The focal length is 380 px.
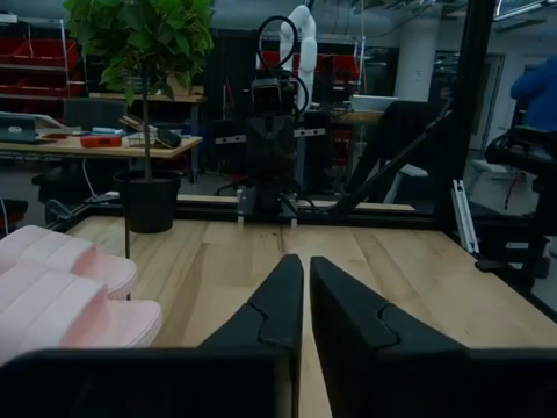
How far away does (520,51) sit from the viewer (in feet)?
15.38

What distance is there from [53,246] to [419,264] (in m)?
0.52

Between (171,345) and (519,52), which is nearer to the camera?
(171,345)

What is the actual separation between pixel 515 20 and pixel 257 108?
5470mm

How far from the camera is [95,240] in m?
0.65

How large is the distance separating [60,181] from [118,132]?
1.871 feet

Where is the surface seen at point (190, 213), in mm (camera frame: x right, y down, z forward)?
(-183, 9, 782)

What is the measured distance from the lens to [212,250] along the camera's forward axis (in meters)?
0.63

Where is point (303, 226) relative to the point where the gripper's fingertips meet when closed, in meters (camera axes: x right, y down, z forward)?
(0.042, 0.017, 0.658)

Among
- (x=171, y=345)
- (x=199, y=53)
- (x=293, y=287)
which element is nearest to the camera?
(x=293, y=287)

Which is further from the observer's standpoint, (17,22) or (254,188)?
(17,22)

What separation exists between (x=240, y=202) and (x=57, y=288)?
0.52m

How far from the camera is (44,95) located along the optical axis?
11.019 feet

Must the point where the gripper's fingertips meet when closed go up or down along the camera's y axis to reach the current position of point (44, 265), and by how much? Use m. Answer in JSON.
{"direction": "down", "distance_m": 0.032}

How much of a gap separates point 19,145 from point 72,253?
6.842 ft

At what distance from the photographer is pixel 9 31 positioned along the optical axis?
3868mm

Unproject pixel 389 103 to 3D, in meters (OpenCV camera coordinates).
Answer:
(0.708, -0.671, 2.421)

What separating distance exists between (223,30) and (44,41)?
193.2 cm

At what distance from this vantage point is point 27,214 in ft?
8.92

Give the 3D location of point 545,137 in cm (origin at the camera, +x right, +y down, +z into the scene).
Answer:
(53.4, -14.2, 75.6)

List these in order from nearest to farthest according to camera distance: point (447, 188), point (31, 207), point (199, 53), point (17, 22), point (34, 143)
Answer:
point (199, 53) < point (447, 188) < point (34, 143) < point (31, 207) < point (17, 22)

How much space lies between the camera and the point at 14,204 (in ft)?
8.39

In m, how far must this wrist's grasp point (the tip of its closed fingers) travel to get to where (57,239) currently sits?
0.36

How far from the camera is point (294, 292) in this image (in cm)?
8.1

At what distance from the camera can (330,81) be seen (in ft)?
9.34

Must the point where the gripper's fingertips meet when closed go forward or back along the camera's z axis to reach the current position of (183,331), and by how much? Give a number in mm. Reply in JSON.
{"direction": "forward", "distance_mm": 303}
